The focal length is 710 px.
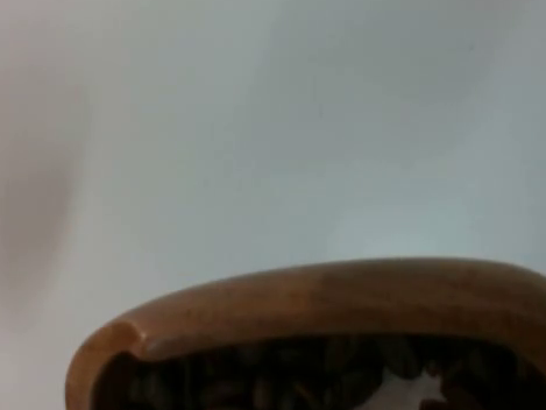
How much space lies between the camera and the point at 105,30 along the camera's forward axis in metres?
0.349

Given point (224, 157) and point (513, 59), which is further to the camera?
point (224, 157)

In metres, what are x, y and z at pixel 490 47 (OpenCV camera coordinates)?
(0.096, -0.070, 0.314)

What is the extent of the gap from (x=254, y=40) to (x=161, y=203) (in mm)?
90

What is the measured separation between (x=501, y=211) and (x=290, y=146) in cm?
10.2

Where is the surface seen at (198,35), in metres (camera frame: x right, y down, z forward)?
(-0.035, -0.079, 0.340)

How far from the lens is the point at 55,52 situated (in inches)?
13.97

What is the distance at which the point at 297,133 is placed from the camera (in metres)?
0.335

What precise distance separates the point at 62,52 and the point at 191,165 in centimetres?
8.3

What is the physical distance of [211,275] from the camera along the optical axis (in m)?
0.350

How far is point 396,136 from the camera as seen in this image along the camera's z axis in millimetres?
326

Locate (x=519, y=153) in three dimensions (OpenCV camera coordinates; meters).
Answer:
(0.110, -0.023, 0.316)

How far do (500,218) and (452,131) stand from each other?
0.045m

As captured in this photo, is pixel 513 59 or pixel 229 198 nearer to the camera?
pixel 513 59

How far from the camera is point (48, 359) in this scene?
0.371 m

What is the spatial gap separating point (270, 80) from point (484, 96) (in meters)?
0.098

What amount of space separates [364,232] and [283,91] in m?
0.076

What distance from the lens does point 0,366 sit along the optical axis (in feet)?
1.238

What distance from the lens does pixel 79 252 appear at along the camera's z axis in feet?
1.189

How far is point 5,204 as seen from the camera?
36.8 cm

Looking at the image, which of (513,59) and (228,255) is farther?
(228,255)
